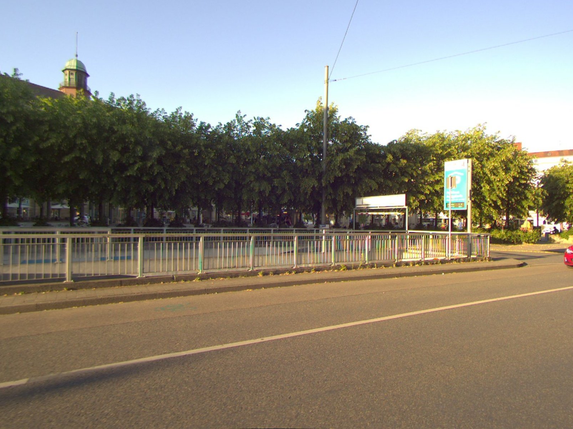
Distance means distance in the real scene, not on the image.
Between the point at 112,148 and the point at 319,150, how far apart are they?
478 inches

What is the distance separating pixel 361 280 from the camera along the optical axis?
9118 mm

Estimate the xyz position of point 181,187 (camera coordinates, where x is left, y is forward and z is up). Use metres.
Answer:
(6.57, 21.95, 1.63)

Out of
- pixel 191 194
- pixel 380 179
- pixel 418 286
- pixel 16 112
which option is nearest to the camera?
pixel 418 286

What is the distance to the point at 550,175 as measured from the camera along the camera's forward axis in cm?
3078

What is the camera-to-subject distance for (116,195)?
689 inches

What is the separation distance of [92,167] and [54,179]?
9.29ft

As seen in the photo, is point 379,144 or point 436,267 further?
point 379,144

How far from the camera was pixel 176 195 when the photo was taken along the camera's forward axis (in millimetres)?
19279

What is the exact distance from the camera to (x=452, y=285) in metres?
8.54

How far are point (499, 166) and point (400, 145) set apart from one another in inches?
314

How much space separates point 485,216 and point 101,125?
2705 cm

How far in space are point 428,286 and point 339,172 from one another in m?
13.7

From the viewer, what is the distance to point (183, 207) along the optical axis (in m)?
19.9

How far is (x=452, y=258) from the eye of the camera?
1346 centimetres

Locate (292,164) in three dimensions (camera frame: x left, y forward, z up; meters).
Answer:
(-0.35, 21.59, 2.91)

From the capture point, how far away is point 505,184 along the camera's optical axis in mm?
25704

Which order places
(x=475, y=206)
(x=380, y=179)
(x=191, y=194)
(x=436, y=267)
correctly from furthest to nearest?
(x=475, y=206)
(x=380, y=179)
(x=191, y=194)
(x=436, y=267)

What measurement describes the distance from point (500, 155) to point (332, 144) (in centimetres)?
1230

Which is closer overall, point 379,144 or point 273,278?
point 273,278

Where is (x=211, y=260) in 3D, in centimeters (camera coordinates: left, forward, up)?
(271, 1252, -159)

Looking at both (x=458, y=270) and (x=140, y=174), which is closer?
(x=458, y=270)

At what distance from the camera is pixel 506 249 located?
20.6m
